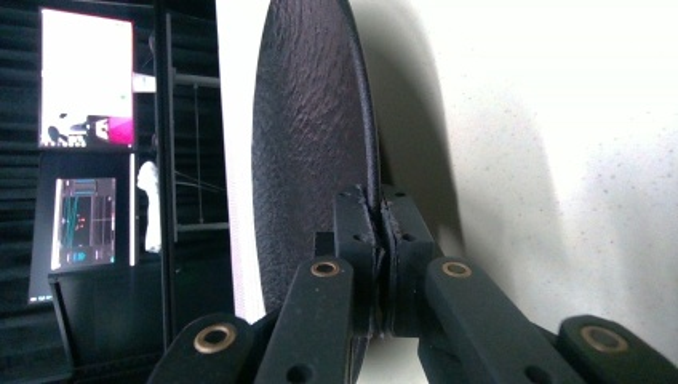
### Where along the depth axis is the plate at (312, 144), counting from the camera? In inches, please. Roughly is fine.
It's 7 in away.

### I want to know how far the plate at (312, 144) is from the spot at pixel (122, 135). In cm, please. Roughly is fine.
Approximately 171 cm.

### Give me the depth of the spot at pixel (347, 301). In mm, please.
It's 61 mm away.

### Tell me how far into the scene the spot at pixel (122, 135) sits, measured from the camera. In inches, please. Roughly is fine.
Looks like 62 in.

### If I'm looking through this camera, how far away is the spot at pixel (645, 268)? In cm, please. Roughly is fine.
Roughly 7 cm.

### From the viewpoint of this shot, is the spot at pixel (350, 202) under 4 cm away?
no

